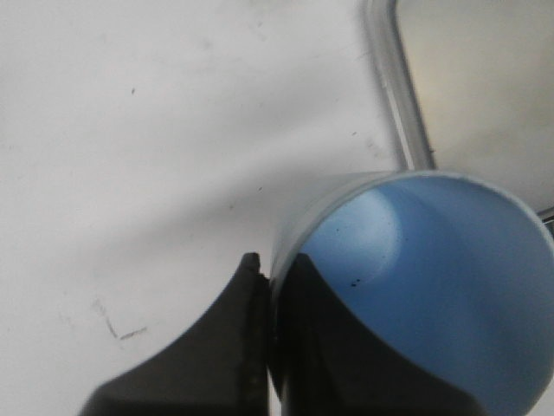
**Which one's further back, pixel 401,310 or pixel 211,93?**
pixel 211,93

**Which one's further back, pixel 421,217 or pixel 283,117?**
pixel 283,117

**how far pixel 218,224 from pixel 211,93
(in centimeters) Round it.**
8

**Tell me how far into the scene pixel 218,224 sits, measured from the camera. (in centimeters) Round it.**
26

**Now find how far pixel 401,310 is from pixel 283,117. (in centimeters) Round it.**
13

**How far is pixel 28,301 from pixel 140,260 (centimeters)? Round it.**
7

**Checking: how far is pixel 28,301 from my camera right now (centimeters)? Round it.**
25

